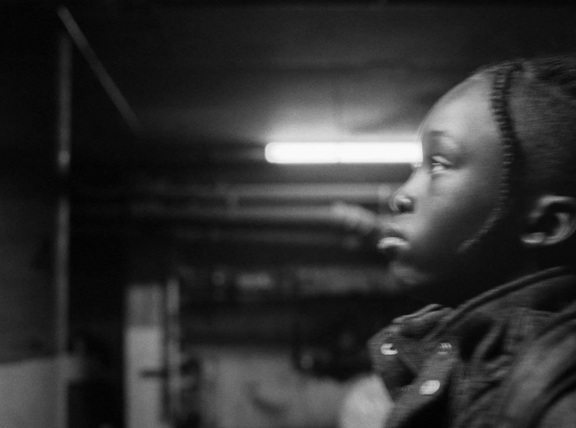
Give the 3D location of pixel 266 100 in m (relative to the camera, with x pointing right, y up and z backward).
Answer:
(-0.19, 1.02, -5.76)

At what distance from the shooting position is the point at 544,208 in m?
1.23

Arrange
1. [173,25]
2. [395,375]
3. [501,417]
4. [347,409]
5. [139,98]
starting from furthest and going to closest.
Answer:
[347,409] → [139,98] → [173,25] → [395,375] → [501,417]

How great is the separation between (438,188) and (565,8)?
1.45m

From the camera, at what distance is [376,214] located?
910cm

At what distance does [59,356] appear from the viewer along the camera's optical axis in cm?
325

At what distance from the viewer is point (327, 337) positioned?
9.29m

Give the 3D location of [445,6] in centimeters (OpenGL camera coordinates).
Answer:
(82, 108, -333)

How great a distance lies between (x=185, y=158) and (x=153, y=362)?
3208 mm

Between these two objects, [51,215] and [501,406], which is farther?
[51,215]

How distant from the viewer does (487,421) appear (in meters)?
1.15

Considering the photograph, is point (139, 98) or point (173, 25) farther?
point (139, 98)

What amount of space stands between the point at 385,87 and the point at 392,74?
11.1 inches

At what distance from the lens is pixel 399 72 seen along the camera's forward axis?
194 inches

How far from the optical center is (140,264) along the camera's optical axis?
30.5 feet

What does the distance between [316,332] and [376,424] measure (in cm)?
244

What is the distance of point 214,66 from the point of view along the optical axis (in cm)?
485

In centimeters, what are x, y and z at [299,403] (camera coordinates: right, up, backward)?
(17, -275, -928)

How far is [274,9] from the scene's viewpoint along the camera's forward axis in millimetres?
3868

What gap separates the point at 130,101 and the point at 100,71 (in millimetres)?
874

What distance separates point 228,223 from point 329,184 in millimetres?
1450

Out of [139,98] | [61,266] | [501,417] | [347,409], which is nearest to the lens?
[501,417]

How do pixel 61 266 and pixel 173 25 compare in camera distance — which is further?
pixel 173 25
